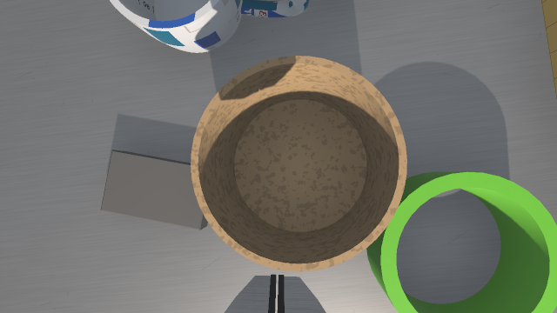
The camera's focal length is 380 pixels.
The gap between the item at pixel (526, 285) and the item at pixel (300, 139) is 0.9 cm.
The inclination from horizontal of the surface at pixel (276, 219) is 0°.
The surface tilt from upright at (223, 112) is 0°.
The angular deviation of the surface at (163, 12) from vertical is 90°.
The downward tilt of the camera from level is 85°.
